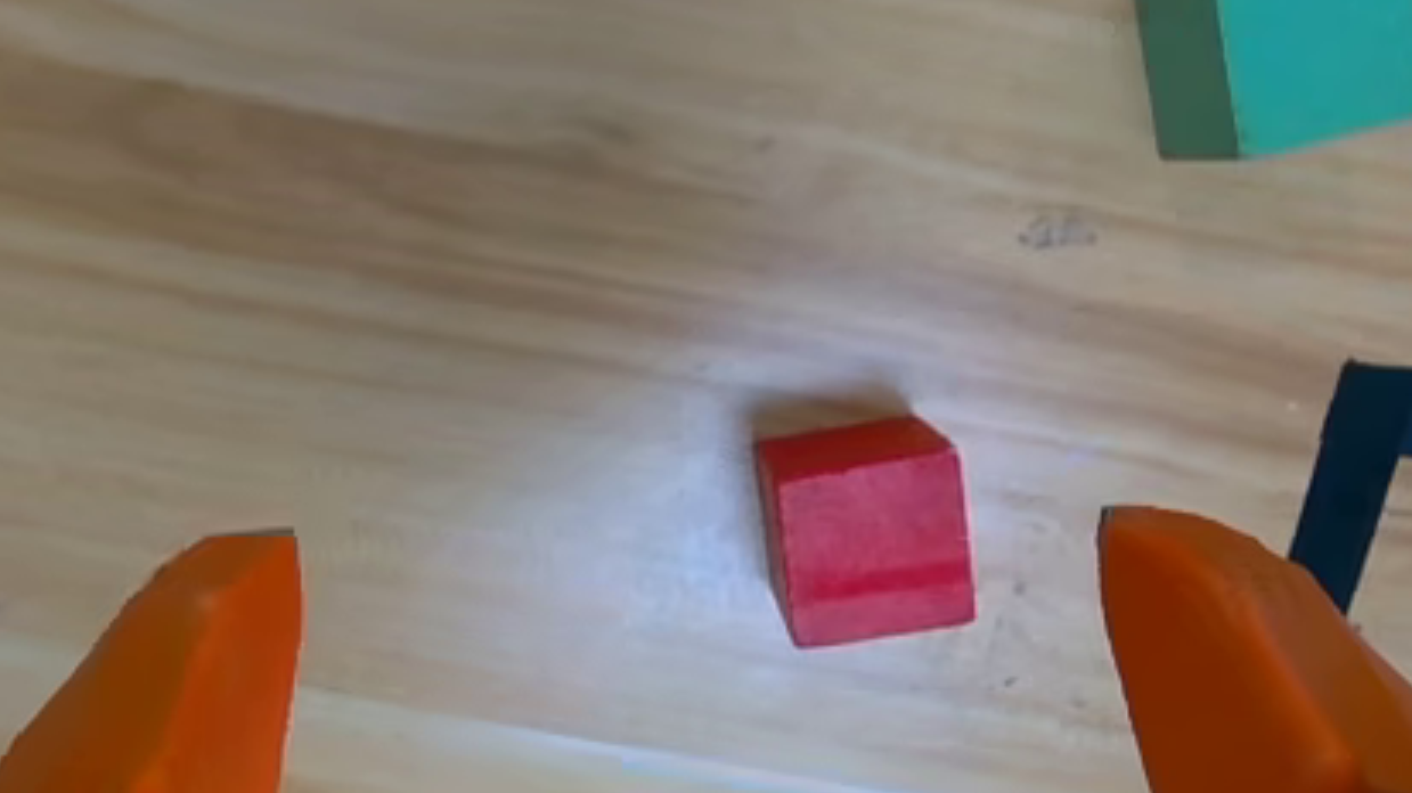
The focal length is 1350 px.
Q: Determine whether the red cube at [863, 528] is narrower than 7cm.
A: yes
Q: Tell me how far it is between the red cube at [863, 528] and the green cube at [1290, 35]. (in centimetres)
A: 13.0cm
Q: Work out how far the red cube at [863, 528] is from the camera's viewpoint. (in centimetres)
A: 28.7cm
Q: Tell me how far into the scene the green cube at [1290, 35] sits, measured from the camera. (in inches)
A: 10.4in
